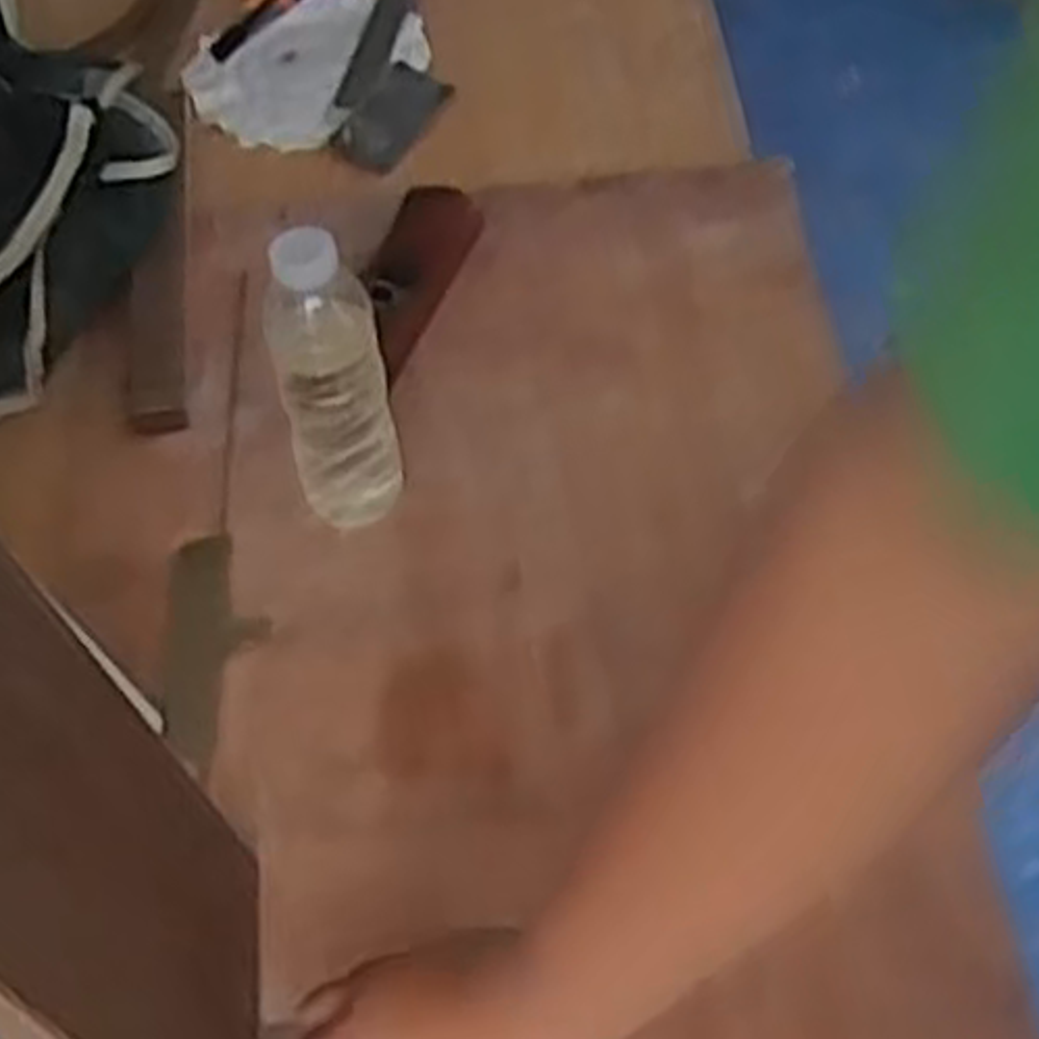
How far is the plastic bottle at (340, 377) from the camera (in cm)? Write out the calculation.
Edges: (298, 225), (359, 528)
Real size ≈ 16.1 cm
Size in pixels = sqrt((359 - 298)^2 + (528 - 225)^2) = 309 px
Focal length ≈ 1580 px
Distance = focal length * real size / size in pixels = 1580 * 16.1 / 309 = 82.3 cm
